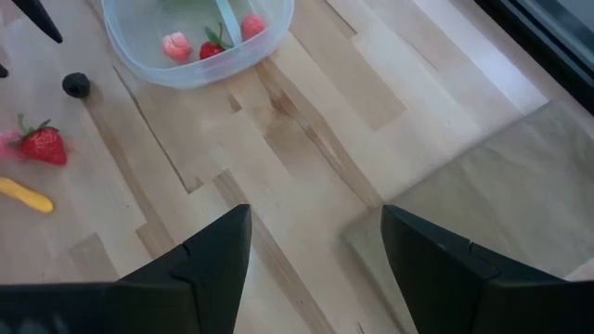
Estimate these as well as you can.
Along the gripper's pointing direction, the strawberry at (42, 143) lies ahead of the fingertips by 16.5 centimeters.
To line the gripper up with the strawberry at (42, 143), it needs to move 24.1 centimeters to the left.
